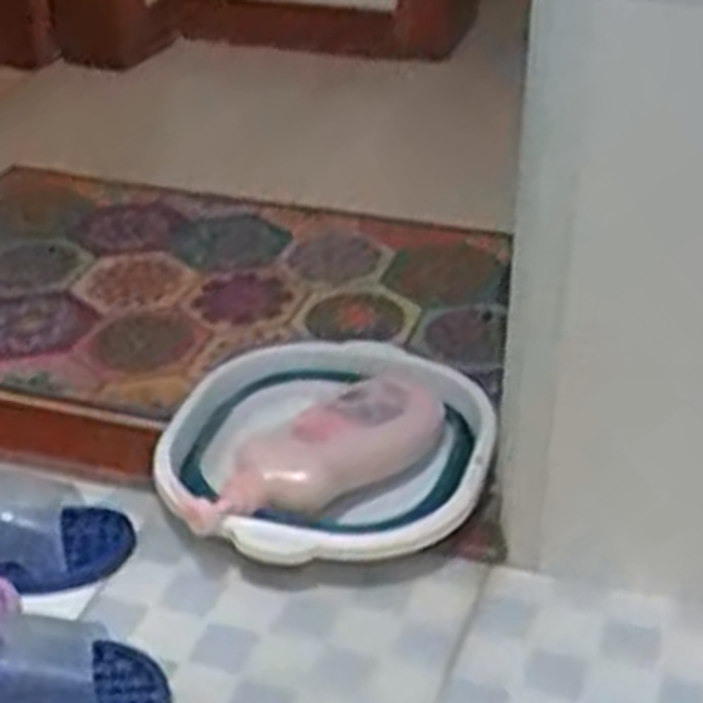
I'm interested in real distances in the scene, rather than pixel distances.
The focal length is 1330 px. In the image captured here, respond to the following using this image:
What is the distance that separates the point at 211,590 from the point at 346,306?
0.511 meters

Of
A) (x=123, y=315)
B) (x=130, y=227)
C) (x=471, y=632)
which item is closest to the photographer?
(x=471, y=632)

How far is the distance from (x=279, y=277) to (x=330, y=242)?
0.464 feet

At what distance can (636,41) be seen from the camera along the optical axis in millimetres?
923

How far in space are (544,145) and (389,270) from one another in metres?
0.710

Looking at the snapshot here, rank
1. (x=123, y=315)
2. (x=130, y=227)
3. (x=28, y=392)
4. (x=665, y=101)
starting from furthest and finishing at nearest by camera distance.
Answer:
(x=130, y=227) → (x=123, y=315) → (x=28, y=392) → (x=665, y=101)

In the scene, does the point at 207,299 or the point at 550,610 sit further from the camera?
the point at 207,299

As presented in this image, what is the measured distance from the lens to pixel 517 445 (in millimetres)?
1170

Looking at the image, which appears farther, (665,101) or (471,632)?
(471,632)

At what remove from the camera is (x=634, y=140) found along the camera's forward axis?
95.6 cm

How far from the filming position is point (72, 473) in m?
1.240

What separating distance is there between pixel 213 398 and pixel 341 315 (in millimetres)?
277

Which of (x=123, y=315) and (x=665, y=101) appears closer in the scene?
(x=665, y=101)

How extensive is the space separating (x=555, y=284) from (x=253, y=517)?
12.16 inches

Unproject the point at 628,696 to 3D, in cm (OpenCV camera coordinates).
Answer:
(21.9, 27.2, 103.2)

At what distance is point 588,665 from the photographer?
105.9 cm

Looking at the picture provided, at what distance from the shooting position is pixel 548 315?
1057 millimetres

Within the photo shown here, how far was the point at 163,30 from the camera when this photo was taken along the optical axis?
7.712 ft

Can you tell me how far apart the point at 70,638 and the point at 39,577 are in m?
0.126

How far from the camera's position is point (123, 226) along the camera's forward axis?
174.9 cm

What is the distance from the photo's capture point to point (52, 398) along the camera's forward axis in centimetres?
136.8

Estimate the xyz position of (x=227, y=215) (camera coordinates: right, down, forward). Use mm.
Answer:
(-162, -178, 1757)

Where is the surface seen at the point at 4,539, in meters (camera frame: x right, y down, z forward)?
(-0.297, 0.161, 1.124)
